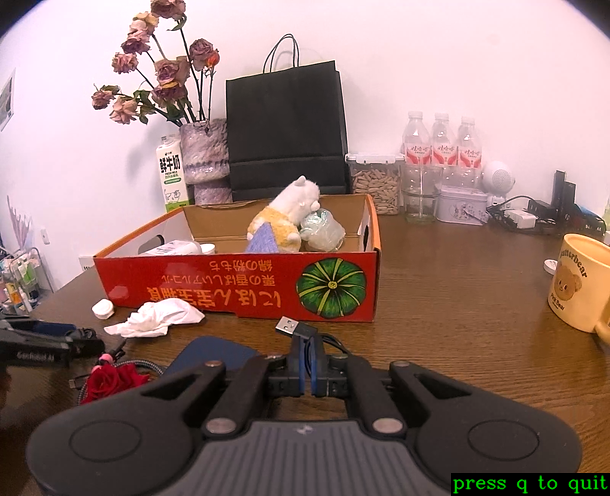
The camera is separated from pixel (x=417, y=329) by 9.4 in.
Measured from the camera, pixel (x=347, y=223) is 17.2 in away.
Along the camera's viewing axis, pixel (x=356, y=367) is 3.5 in out.
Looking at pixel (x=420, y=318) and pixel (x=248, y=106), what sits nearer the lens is pixel (x=420, y=318).
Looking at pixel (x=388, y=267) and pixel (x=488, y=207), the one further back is pixel (x=488, y=207).
